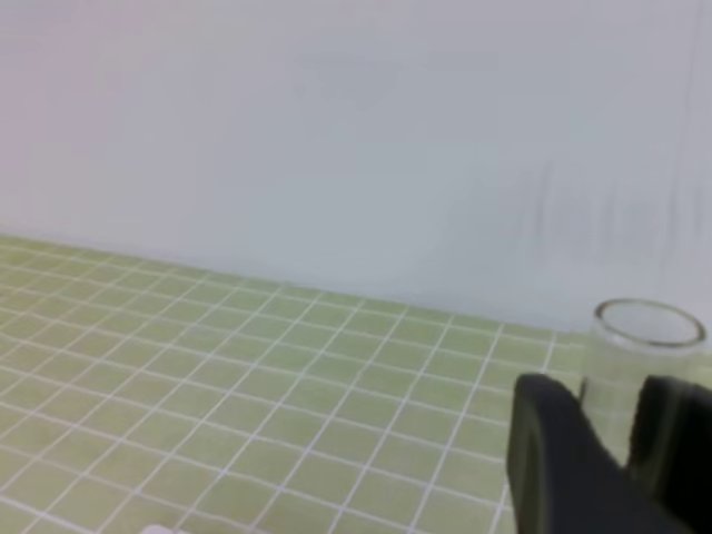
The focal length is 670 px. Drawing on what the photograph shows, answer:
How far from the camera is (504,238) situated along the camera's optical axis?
2.033 ft

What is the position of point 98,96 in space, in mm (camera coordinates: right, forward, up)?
(-270, 749, 209)

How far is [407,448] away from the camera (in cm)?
50.1

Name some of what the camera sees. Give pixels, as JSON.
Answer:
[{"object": "test tube", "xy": [648, 333]}]

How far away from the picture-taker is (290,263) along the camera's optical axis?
0.739 m

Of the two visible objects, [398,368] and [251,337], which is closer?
[398,368]

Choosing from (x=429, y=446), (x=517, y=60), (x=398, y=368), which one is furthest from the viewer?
(x=398, y=368)

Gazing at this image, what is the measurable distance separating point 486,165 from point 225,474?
1.108ft

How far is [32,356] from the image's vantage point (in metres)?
0.644

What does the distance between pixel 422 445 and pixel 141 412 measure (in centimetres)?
23.1

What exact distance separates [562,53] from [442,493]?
34.3cm

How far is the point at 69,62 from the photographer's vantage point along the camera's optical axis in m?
0.745

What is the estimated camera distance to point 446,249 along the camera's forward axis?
65.0cm

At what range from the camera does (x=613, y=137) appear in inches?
21.27

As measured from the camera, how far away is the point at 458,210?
626mm

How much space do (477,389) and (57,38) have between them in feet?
1.895

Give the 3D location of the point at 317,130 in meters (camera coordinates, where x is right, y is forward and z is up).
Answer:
(-0.025, 0.652, 0.150)

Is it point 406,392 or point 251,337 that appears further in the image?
point 251,337
